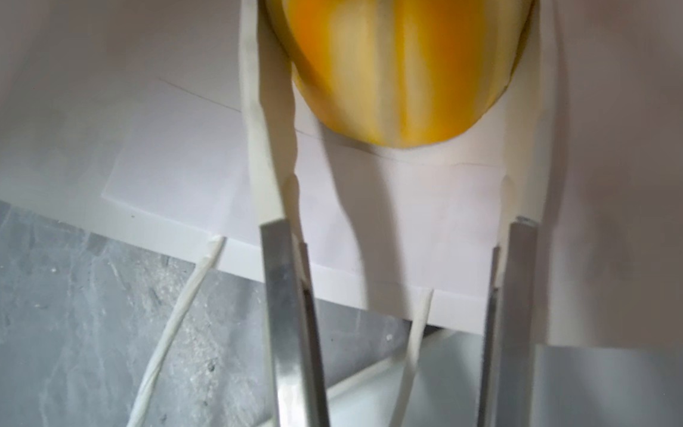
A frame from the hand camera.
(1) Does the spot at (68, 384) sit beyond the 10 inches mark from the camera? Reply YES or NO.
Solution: NO
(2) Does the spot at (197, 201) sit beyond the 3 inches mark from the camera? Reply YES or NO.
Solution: YES
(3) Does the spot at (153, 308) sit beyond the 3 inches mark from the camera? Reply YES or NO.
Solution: YES
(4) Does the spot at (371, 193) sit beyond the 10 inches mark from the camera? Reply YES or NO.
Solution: NO
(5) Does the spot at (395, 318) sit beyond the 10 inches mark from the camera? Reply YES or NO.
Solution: NO
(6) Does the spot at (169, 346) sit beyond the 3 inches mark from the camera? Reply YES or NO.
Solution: YES
